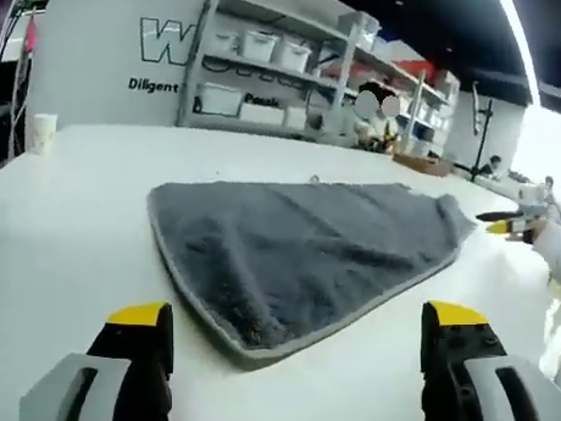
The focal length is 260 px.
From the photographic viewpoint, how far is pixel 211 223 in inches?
12.02

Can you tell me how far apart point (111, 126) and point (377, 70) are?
3672 mm

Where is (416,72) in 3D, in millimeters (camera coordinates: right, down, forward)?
(2580, -2611, 3930)

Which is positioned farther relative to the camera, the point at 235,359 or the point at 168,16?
the point at 168,16

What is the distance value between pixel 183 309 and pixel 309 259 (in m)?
0.147

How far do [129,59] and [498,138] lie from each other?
6.948m

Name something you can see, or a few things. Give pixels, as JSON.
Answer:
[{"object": "paper cup", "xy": [43, 132]}, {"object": "white table", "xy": [33, 254]}]

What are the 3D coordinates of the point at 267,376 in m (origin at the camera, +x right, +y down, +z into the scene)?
(-0.010, 0.108, 0.144)

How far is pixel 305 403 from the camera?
0.127 meters

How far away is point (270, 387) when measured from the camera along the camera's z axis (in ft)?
0.445

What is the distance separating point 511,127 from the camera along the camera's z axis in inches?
153.41

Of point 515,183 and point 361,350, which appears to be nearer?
point 361,350

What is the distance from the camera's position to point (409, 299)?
24.7 centimetres

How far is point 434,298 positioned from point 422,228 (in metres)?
0.213

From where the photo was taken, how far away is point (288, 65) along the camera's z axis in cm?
213.4

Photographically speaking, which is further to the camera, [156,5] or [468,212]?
[156,5]

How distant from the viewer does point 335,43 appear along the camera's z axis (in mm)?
2527

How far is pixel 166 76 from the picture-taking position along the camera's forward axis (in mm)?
2186
